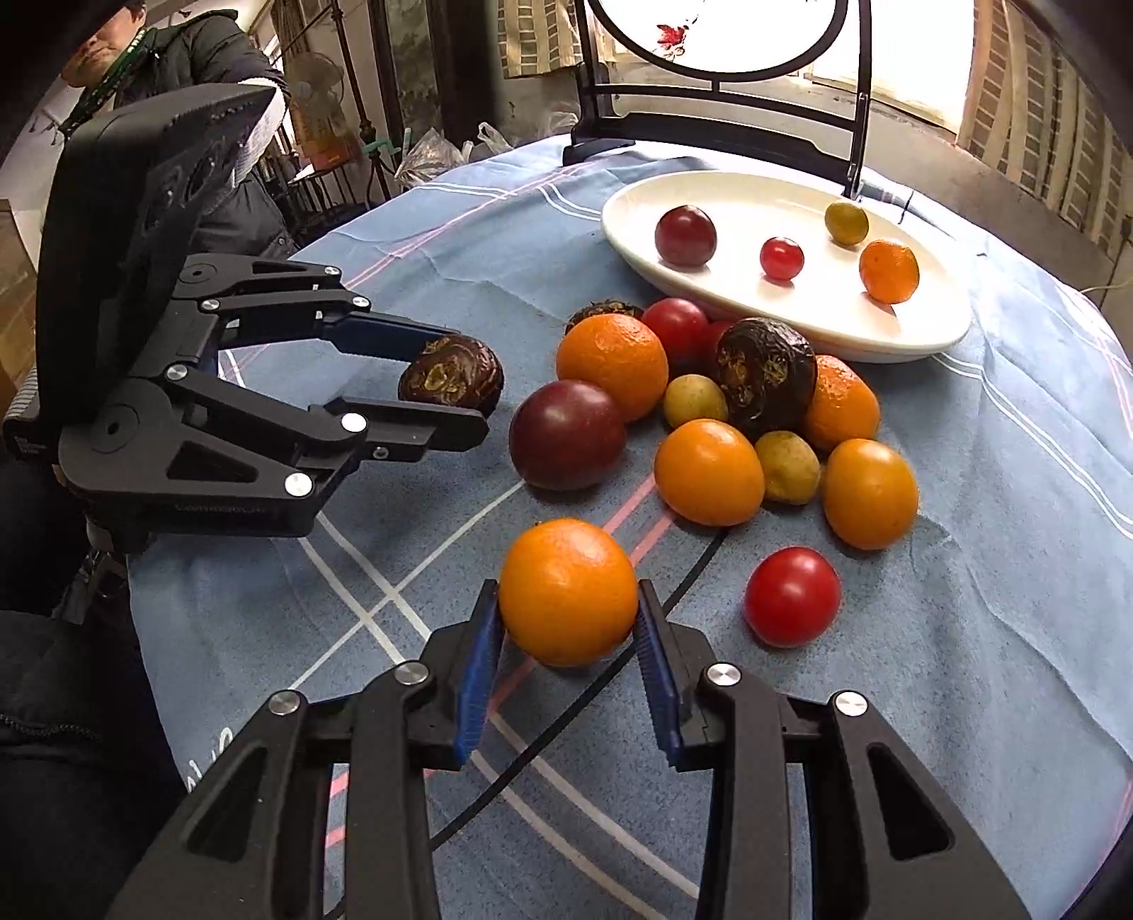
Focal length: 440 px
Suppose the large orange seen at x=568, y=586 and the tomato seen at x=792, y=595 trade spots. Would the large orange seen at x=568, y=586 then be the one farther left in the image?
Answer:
no
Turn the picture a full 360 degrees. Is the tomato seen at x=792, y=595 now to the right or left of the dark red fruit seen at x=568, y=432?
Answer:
right
